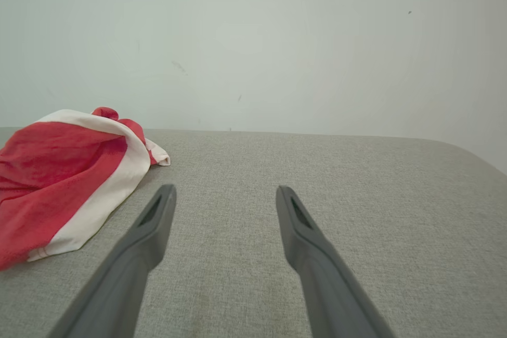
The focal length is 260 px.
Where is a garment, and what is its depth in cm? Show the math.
Position in the image: (53, 182)
Endpoints: (16, 131), (93, 235)
Size in pixels = sqrt((93 - 16)**2 + (235 - 131)**2) = 129 px
True size ~ 10.5 cm
Depth = focal length * true size / size in pixels = 260 * 10.5 / 129 = 21.2 cm
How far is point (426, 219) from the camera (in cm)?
24.5
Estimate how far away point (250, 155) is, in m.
0.355
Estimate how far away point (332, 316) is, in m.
0.060
